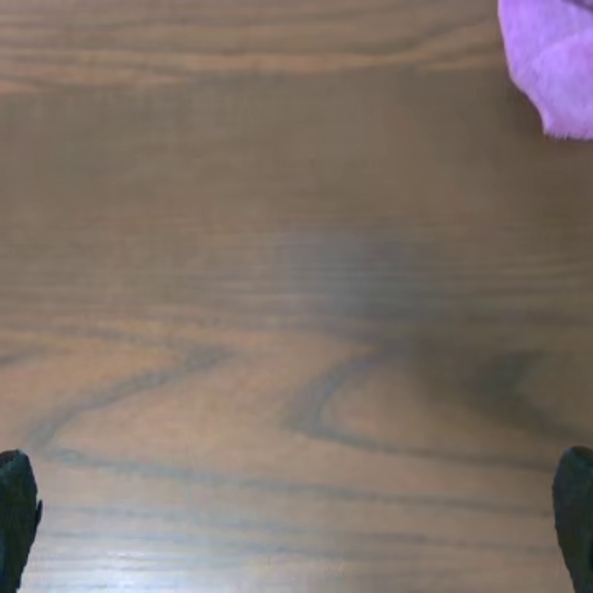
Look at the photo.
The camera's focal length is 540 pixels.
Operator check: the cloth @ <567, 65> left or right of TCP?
Right.
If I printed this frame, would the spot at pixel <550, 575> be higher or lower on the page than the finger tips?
Lower.
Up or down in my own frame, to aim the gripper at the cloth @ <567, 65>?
Up.
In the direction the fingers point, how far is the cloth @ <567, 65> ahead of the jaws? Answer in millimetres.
~259mm.
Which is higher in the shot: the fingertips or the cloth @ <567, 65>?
The cloth @ <567, 65>.
